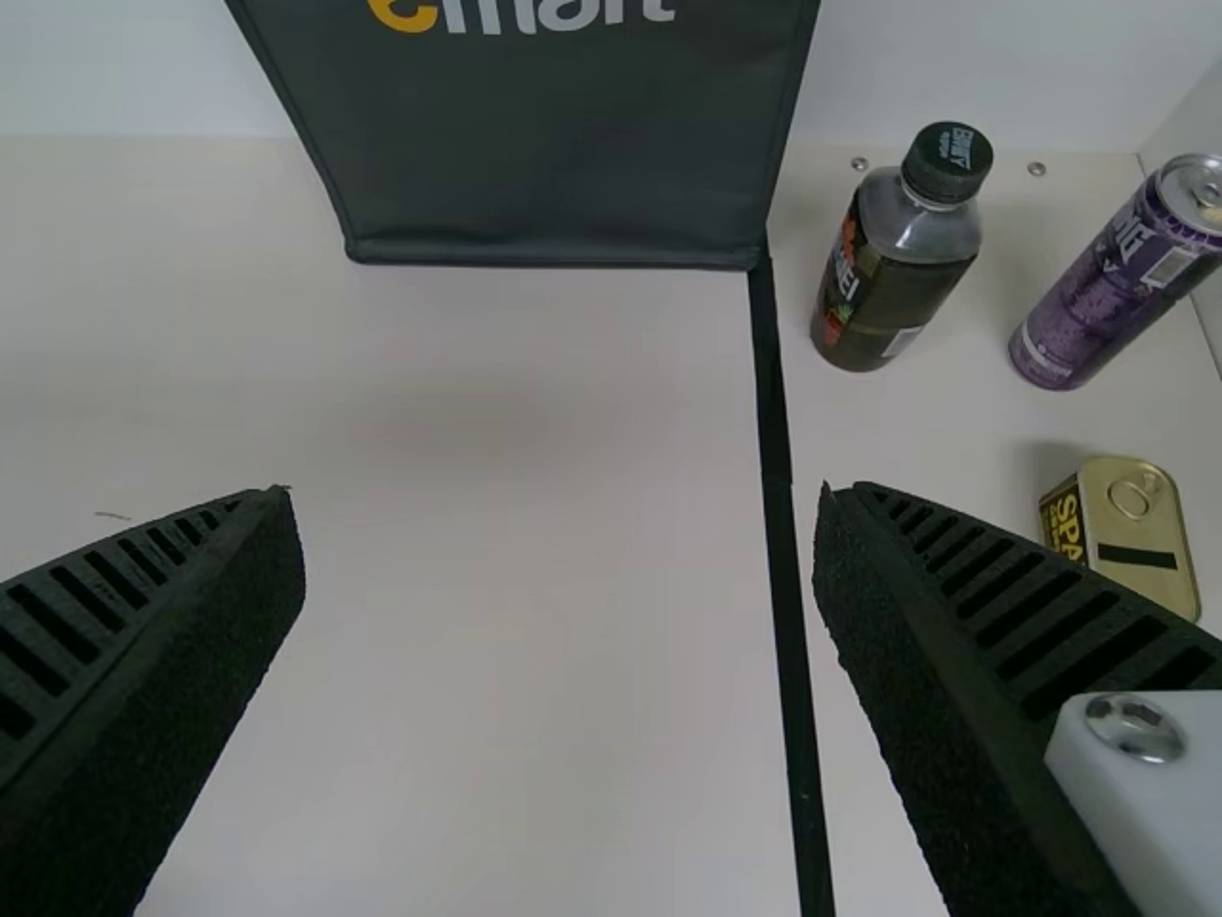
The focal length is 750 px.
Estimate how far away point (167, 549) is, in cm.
9.3
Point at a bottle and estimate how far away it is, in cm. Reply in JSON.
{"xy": [905, 247], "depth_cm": 39.8}
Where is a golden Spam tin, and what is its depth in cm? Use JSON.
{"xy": [1114, 516], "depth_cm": 41.7}
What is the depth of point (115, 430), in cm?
48.3
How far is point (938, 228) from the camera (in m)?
0.390
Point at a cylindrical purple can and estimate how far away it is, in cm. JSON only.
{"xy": [1159, 247], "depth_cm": 38.3}
